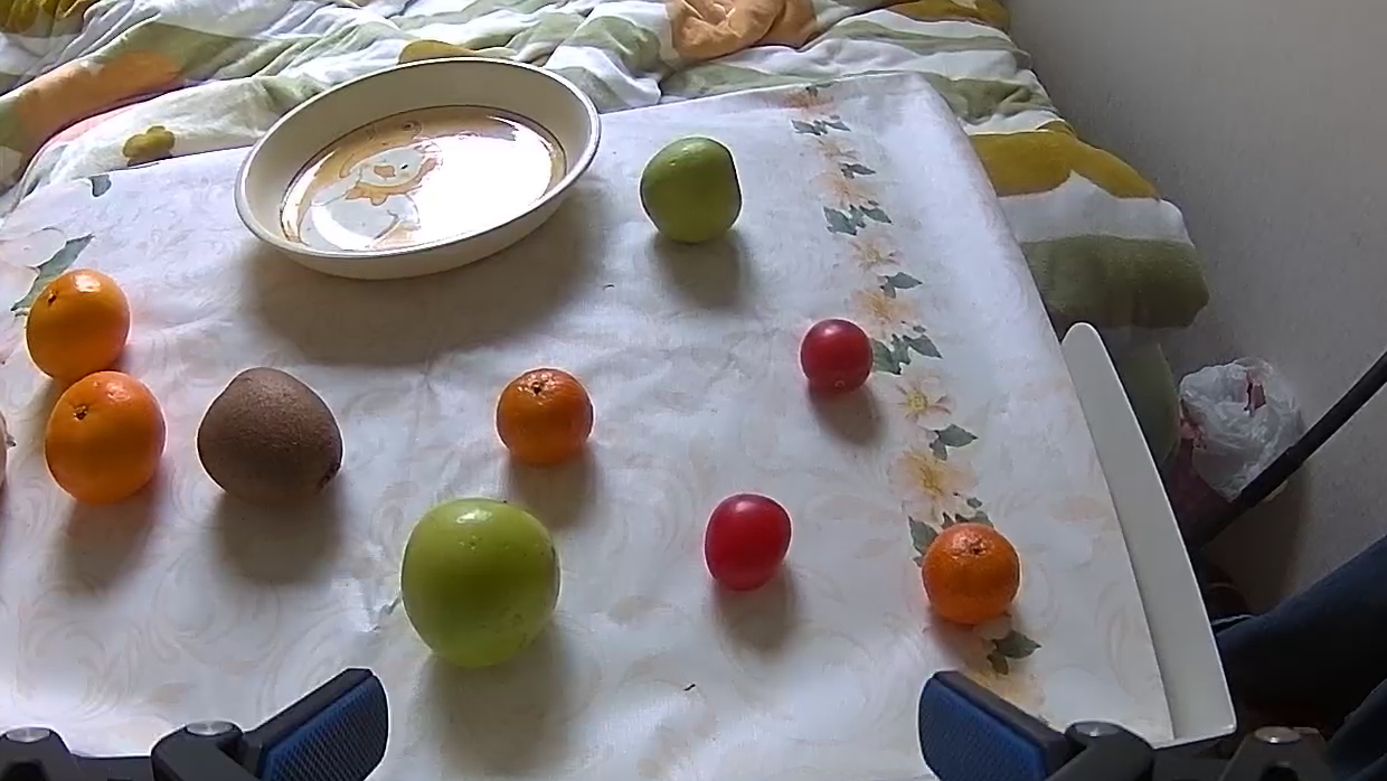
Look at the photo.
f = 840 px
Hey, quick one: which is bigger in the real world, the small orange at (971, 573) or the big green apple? the big green apple
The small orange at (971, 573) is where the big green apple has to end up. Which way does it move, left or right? right
